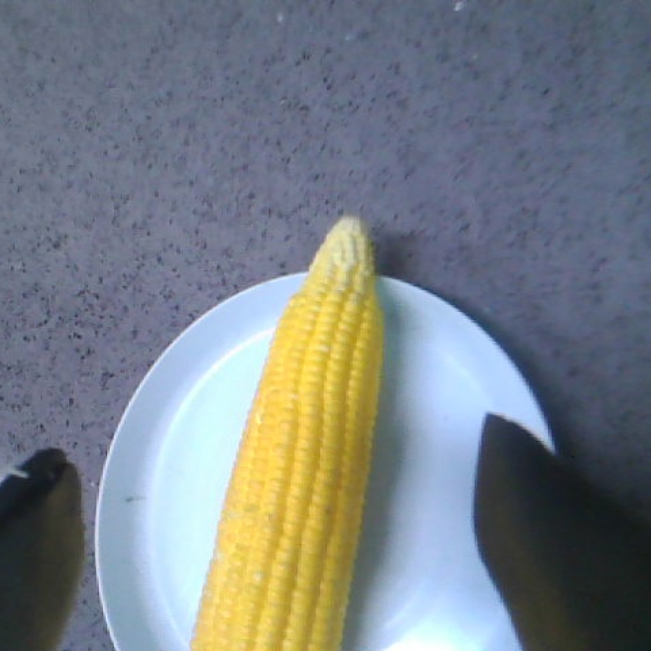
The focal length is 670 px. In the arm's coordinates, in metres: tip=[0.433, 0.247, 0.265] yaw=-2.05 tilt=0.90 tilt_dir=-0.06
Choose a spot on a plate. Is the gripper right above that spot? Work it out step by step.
Plate: at (425, 596)
Where the gripper would land: (476, 557)
Gap right in the image ≈ -0.019 m
Gap up in the image ≈ -0.012 m
Image right, in the arm's axes = (cos(yaw), sin(yaw)) = (cos(-2.05), sin(-2.05)) = (-0.461, -0.887)
Image up, in the arm's axes = (-sin(yaw), cos(yaw)) = (0.887, -0.461)
Move = gap right × image right + gap up × image up = -0.019 × (-0.461, -0.887) + (-0.012) × (0.887, -0.461) = (-0.002, 0.022) m
Target = tip + move = (0.433, 0.247) + (-0.002, 0.022) = (0.431, 0.269) m
Length of the move = √((-0.002)² + 0.022²) = 0.022 m
Lined up (within 0.02 m)? 0.022 ≥ 0.02, so no
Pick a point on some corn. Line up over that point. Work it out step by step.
Corn: at (289, 525)
Where the gripper would land: (476, 557)
Gap right in the image ≈ -0.047 m
Gap up in the image ≈ 0.008 m
Image right, in the arm's axes = (cos(yaw), sin(yaw)) = (cos(-2.05), sin(-2.05)) = (-0.461, -0.887)
Image up, in the arm's axes = (-sin(yaw), cos(yaw)) = (0.887, -0.461)
Move = gap right × image right + gap up × image up = -0.047 × (-0.461, -0.887) + 0.008 × (0.887, -0.461) = (0.029, 0.038) m
Target = tip + move = (0.433, 0.247) + (0.029, 0.038) = (0.462, 0.285) m
Length of the move = √(0.029² + 0.038²) = 0.048 m
Already lined up (within 0.02 m)? 0.048 ≥ 0.02, so no
